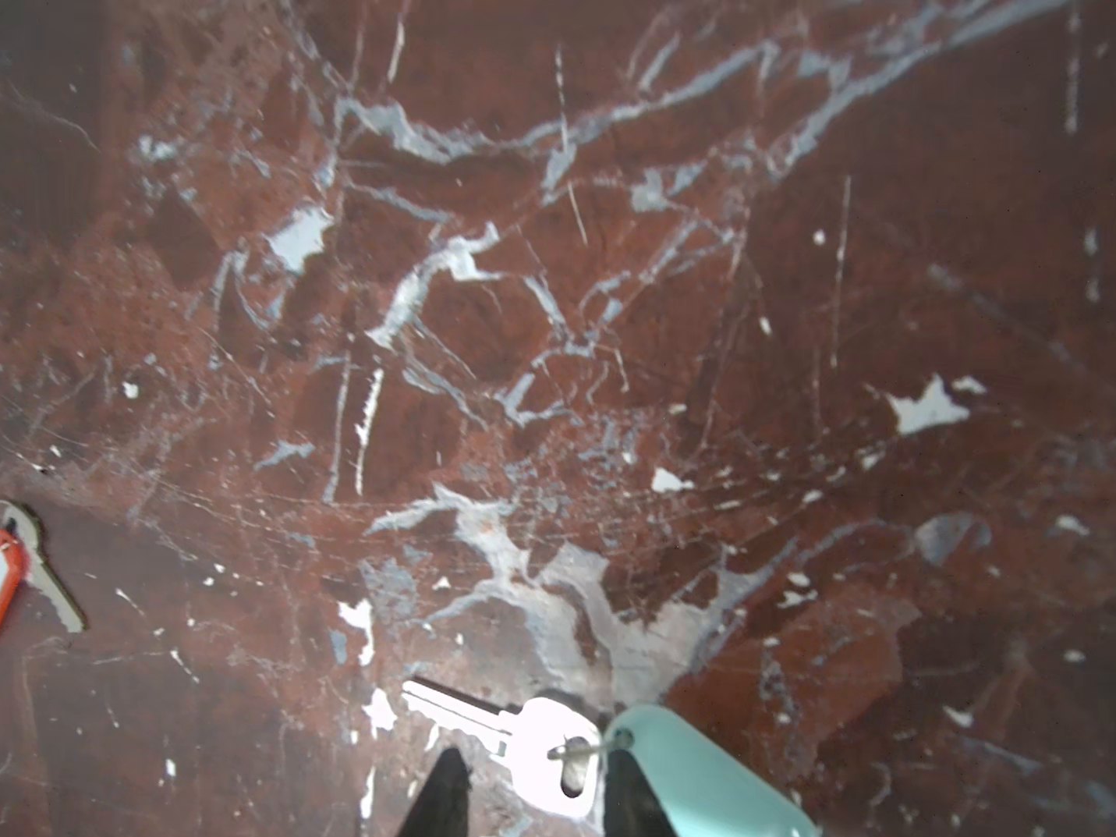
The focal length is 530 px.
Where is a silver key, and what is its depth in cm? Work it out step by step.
Position in the image: (26, 524)
Edge pixels: (8, 503), (69, 631)
Size in pixels = sqrt((69 - 8)**2 + (631 - 503)**2) = 142 px
True size ~ 5.0 cm
Distance = focal length * true size / size in pixels = 530 * 5.0 / 142 = 18.7 cm
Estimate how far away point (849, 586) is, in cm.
10.5
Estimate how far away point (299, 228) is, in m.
0.15
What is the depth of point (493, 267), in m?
0.13
